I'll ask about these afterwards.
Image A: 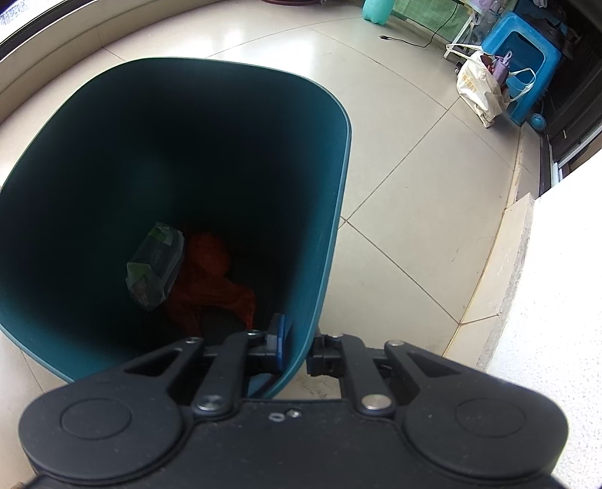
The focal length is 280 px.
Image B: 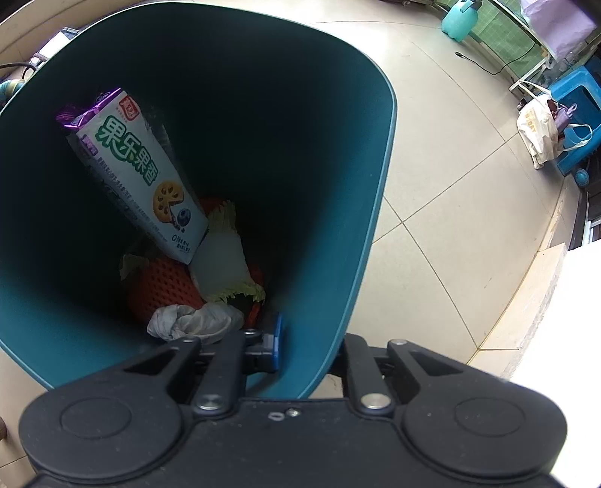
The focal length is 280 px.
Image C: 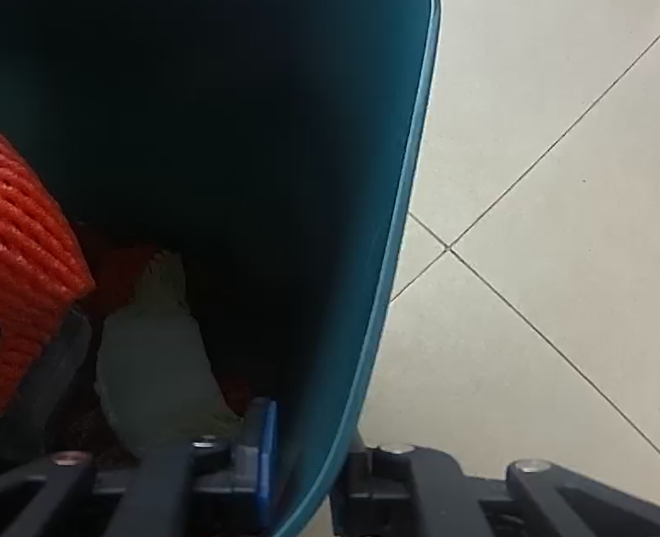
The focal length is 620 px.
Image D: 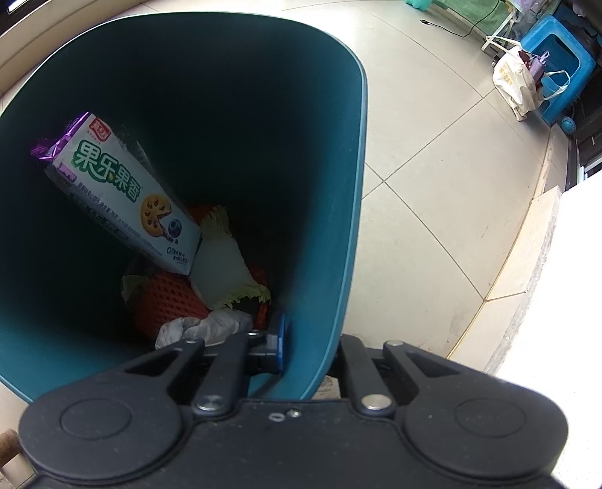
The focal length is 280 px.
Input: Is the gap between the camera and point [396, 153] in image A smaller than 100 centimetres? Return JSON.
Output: {"result": true}
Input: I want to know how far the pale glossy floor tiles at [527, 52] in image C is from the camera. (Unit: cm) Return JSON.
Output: {"result_cm": 60}
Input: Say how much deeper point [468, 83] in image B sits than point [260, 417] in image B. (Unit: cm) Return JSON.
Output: {"result_cm": 60}
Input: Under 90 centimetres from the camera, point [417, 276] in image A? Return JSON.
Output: {"result": true}
